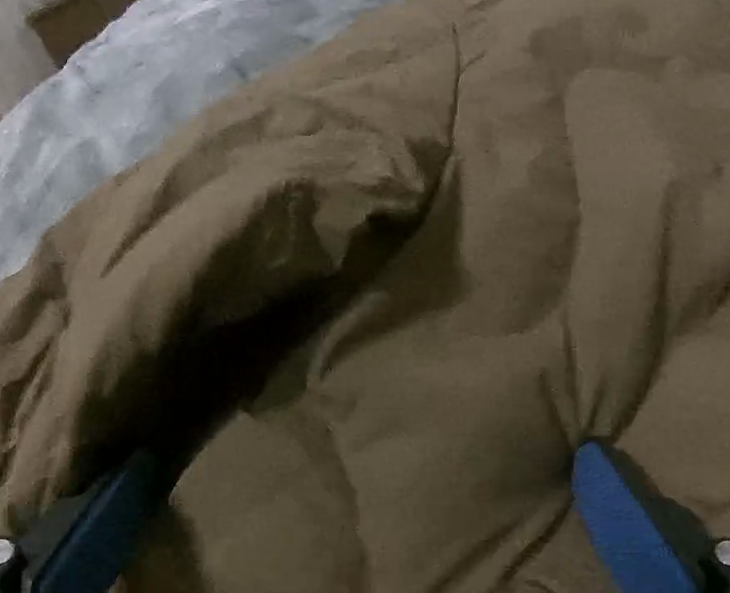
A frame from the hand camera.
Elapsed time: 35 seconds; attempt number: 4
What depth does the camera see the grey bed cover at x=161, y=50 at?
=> ~0.458 m
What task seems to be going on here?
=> The gripper seems to be handling a soft item on a bed-like surface, perhaps to fold or move it.
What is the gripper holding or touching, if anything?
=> Its fingers appear to be touching a puffy brown fabric item.
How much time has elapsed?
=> The elapsed time is 35 seconds.
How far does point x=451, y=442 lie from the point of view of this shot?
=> ~0.100 m
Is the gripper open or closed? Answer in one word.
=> Open
